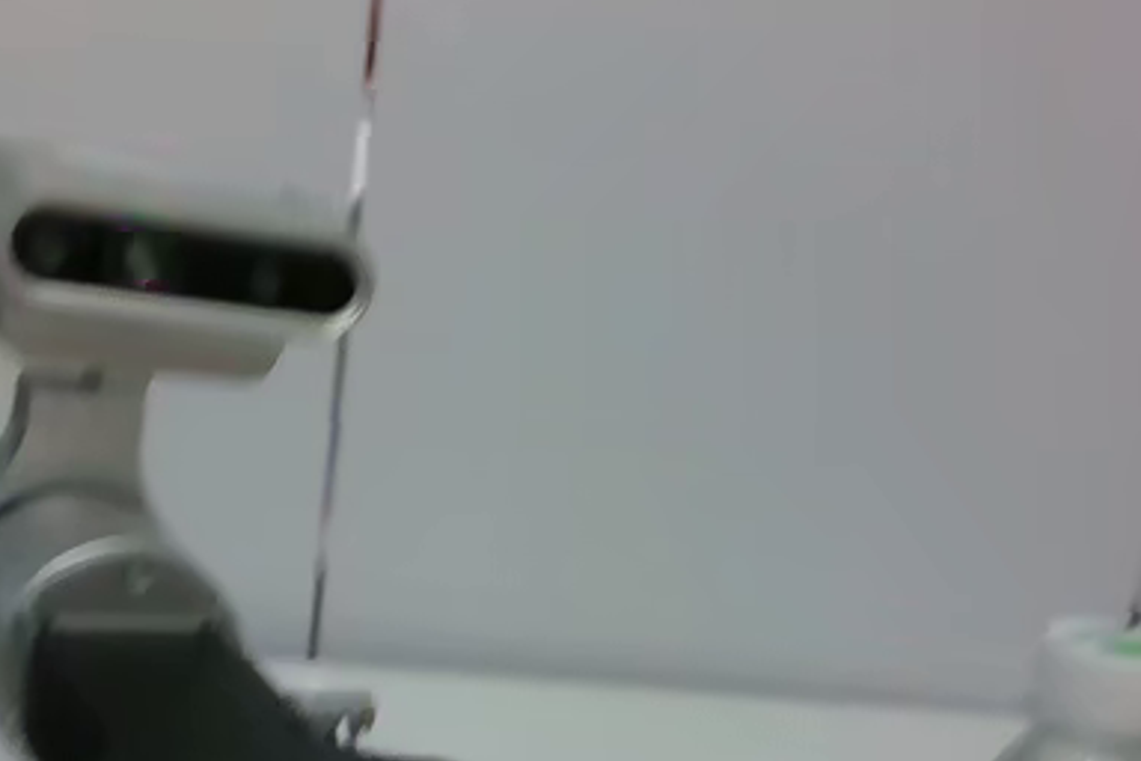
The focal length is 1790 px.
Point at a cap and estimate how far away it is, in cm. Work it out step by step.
Location: (1103, 670)
Endpoints: (1096, 734), (1118, 623)
Size in the image = sqrt((1118 - 1096)^2 + (734 - 623)^2) = 113 px
Physical size: about 2.7 cm
Distance = focal length * physical size / size in the image = 1790 * 2.7 / 113 = 42.8 cm
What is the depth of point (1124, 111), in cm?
80.7
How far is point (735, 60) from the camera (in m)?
0.786
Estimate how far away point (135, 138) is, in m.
0.779
